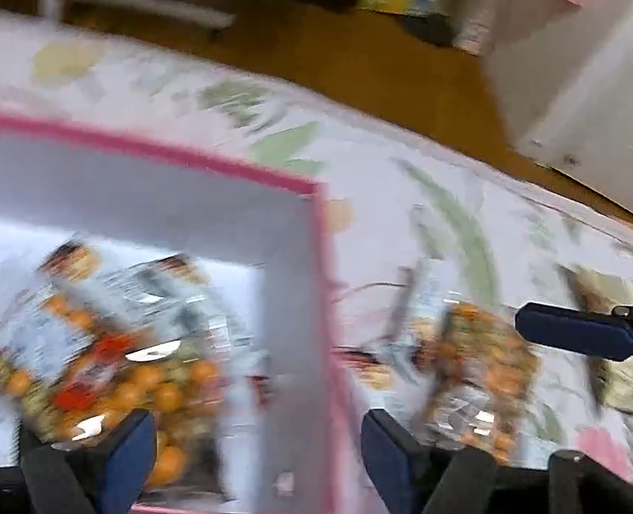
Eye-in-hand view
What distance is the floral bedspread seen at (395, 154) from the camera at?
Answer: 55.7 cm
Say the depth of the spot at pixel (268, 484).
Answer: 31.9 cm
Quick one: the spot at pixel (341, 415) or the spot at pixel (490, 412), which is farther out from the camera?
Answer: the spot at pixel (490, 412)
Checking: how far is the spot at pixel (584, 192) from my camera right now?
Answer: 157.6 cm
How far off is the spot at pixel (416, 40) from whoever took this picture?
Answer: 166.8 cm
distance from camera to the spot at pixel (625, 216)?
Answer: 163.8 cm
